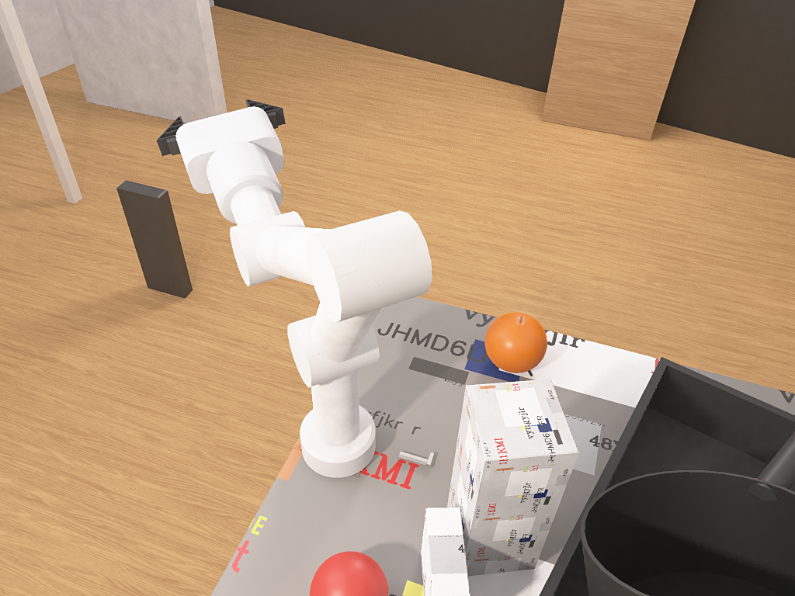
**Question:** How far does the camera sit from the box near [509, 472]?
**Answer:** 48.0 centimeters

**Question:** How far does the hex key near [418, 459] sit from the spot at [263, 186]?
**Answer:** 32.7 centimeters

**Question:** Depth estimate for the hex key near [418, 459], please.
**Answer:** 67.7 centimeters

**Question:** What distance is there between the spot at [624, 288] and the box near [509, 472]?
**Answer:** 165.9 centimeters

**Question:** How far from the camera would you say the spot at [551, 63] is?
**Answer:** 291.2 centimeters

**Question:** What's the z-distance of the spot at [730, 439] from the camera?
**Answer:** 70.0 centimeters

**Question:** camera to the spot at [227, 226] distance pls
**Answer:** 218.7 centimeters

